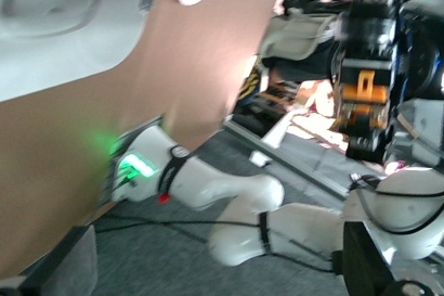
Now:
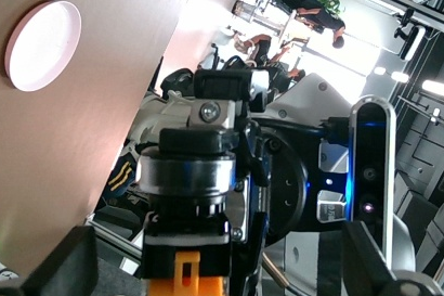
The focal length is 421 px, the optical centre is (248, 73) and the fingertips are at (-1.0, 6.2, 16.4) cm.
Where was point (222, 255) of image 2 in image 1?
[387, 76]
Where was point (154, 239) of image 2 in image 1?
[348, 62]
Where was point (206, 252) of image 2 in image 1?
[378, 73]
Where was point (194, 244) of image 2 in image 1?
[371, 67]
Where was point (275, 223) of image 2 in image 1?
[410, 86]
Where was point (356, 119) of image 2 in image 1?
out of view
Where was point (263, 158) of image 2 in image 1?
[407, 34]
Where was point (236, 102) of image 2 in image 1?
out of view
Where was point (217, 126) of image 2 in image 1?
[383, 4]
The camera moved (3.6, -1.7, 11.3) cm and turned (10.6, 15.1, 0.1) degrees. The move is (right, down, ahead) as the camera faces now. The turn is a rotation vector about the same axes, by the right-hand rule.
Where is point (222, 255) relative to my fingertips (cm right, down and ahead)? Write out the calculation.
In image 1: (387, 76)
Lens distortion: small
Corrected for the turn = (387, 76) rotated by (-10.6, -15.1, -0.1) degrees = (273, 153)
Parallax in y = 153 - 255 = -102 px
Pixels from centre = 153 - 73 = 80 px
Depth = (focal length * move down - pixels from centre * move ahead) / parallax = (421 * (-1.7) - 80 * 11.3) / (-102) = (-715.7 - 904) / (-102) = -1619.7 / (-102) = 15.9 cm
Right of the camera = (x - centre x) * depth / focal length = (222 - 248) * 15.9 / 421 = -1.0 cm
Down from the camera = (y - centre y) * depth / focal length = (255 - 73) * 15.9 / 421 = 6.9 cm
From the fingertips = (right, down, depth) - fingertips = (-1.0, 6.9, 15.9) - (-1.0, 6.2, 16.4) = (0.0, 0.7, -0.5) cm
Between the fingers? yes
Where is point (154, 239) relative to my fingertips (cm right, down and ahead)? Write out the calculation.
In image 1: (348, 62)
Lens distortion: small
Corrected for the turn = (348, 62) rotated by (-10.6, -15.1, -0.1) degrees = (235, 140)
Parallax in y = 140 - 239 = -99 px
Pixels from centre = 140 - 73 = 67 px
Depth = (focal length * move down - pixels from centre * move ahead) / parallax = (421 * (-1.7) - 67 * 11.3) / (-99) = (-715.7 - 757.1) / (-99) = -1472.8 / (-99) = 14.9 cm
Right of the camera = (x - centre x) * depth / focal length = (154 - 248) * 14.9 / 421 = -3.3 cm
Down from the camera = (y - centre y) * depth / focal length = (239 - 73) * 14.9 / 421 = 5.9 cm
From the fingertips = (right, down, depth) - fingertips = (-3.3, 5.9, 14.9) - (-1.0, 6.2, 16.4) = (-2.3, -0.3, -1.5) cm
Between the fingers? maybe
